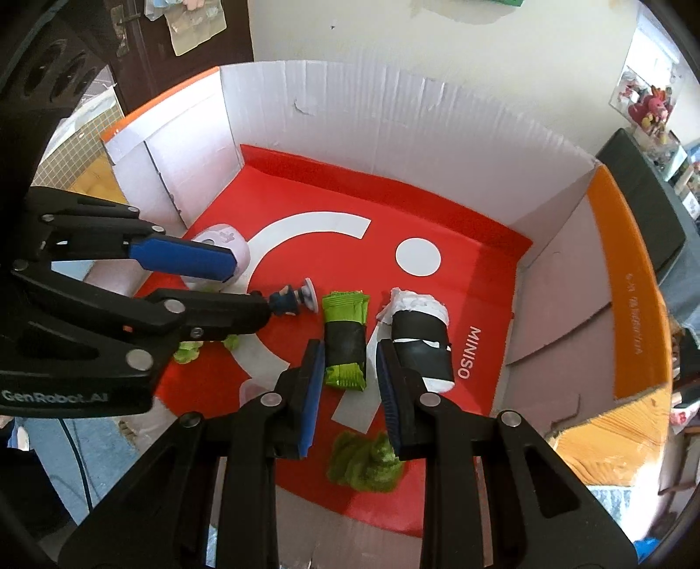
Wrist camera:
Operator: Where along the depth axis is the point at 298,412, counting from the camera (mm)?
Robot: around 74 mm
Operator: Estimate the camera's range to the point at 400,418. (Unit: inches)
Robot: around 2.9 in
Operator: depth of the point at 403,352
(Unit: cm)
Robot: around 13.1 cm
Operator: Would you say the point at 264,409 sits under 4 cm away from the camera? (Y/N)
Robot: N
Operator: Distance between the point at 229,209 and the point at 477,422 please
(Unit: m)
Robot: around 0.229 m
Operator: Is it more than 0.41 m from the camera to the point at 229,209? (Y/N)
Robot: N
